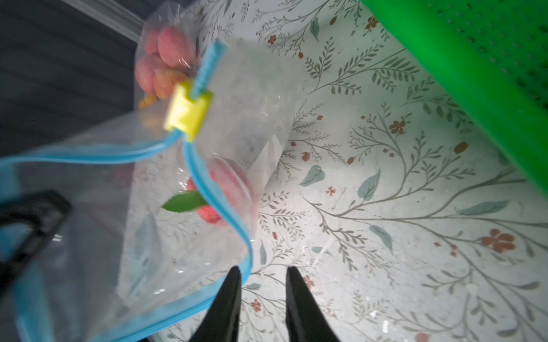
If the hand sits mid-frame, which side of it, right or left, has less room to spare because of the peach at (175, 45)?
left
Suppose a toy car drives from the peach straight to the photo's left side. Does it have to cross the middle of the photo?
no
